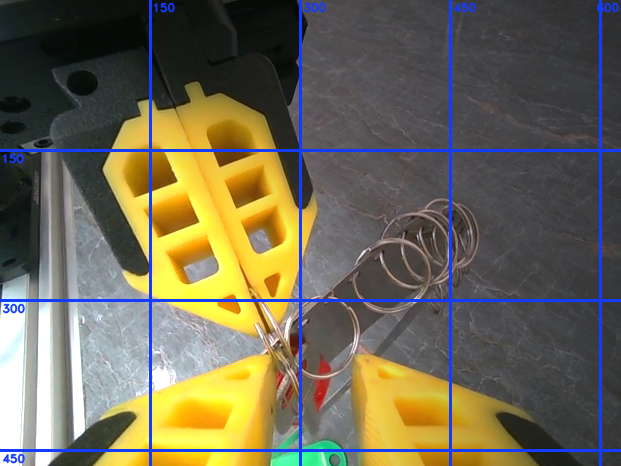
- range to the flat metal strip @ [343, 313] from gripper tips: 1.3 in
